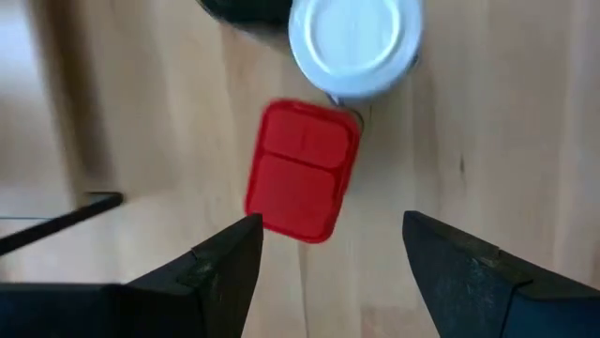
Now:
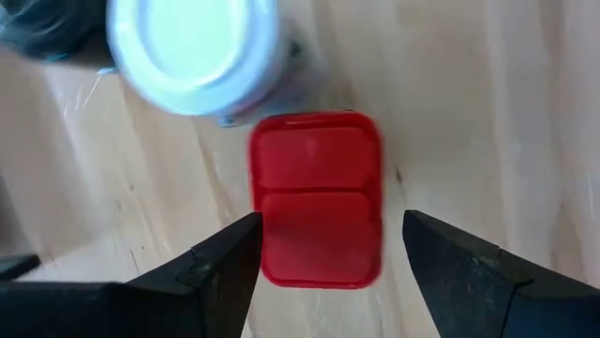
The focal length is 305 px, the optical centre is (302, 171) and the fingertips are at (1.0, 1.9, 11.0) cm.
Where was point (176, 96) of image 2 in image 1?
[326, 77]
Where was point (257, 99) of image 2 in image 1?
[383, 95]
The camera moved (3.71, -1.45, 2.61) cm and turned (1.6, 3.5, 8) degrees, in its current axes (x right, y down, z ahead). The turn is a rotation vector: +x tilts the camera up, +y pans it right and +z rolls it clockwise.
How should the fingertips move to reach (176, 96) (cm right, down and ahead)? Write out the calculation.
Same point in image 1: (326, 77)
Lens distortion: small
Corrected for the turn = (326, 77) rotated by (-1.6, -3.5, -8) degrees = (295, 85)
Parallax in x = 295 - 176 = 119 px
Pixels from centre = 295 - 302 = -7 px
Depth = (focal length * move right - pixels from centre * move ahead) / parallax = (305 * 3.71 - (-7) * 2.61) / 119 = (1131.55 - (-18.27)) / 119 = 1149.82 / 119 = 9.7 cm
Right of the camera = (x - centre x) * depth / focal length = (176 - 302) * 9.7 / 305 = -4.0 cm
Down from the camera = (y - centre y) * depth / focal length = (96 - 171) * 9.7 / 305 = -2.4 cm
From the fingertips = (right, down, depth) - fingertips = (-4.0, -2.4, 9.7) - (1.0, 1.9, 11.0) = (-5.0, -4.3, -1.3) cm
Between the fingers? no
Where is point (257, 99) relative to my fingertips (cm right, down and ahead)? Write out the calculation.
Same point in image 1: (383, 95)
Lens distortion: small
Corrected for the turn = (383, 95) rotated by (-1.6, -3.5, -8) degrees = (352, 96)
Parallax in x = 352 - 257 = 95 px
Pixels from centre = 352 - 302 = 50 px
Depth = (focal length * move right - pixels from centre * move ahead) / parallax = (305 * 3.71 - 50 * 2.61) / 95 = (1131.55 - 130.5) / 95 = 1001.05 / 95 = 10.5 cm
Right of the camera = (x - centre x) * depth / focal length = (257 - 302) * 10.5 / 305 = -1.5 cm
Down from the camera = (y - centre y) * depth / focal length = (99 - 171) * 10.5 / 305 = -2.5 cm
From the fingertips = (right, down, depth) - fingertips = (-1.5, -2.5, 10.5) - (1.0, 1.9, 11.0) = (-2.5, -4.4, -0.5) cm
Between the fingers? no
